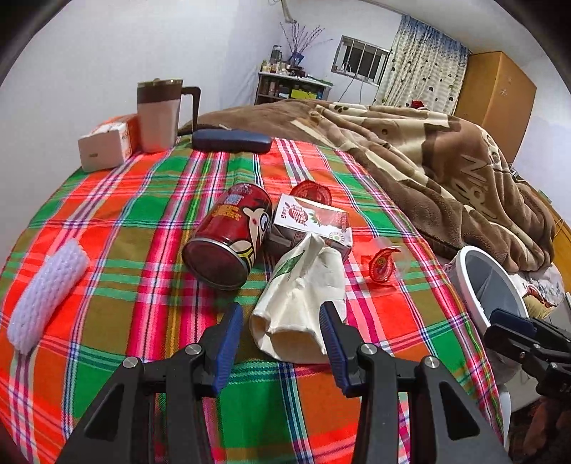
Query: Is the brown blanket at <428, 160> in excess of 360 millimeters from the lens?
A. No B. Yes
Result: B.
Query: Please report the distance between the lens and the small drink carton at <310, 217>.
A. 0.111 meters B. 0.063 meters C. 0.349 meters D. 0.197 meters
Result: D.
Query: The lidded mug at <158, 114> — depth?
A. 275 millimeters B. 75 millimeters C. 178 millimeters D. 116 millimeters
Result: A.
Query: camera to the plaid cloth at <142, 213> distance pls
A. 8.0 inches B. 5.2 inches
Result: A.
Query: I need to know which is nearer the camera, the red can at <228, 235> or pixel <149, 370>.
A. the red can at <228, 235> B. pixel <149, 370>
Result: B.
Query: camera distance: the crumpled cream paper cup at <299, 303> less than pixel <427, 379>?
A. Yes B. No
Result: B.
